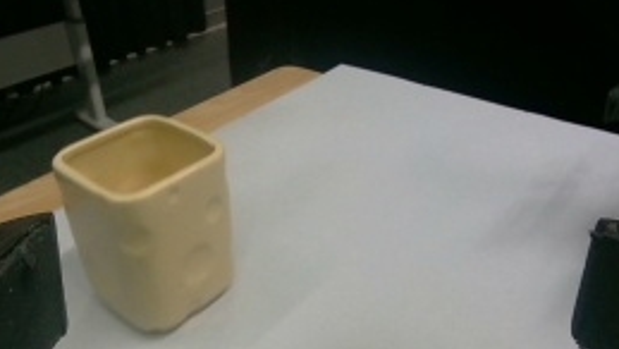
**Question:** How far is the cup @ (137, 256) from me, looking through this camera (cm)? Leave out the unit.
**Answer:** 29.2

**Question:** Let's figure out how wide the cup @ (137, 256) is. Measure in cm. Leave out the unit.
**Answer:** 9.8

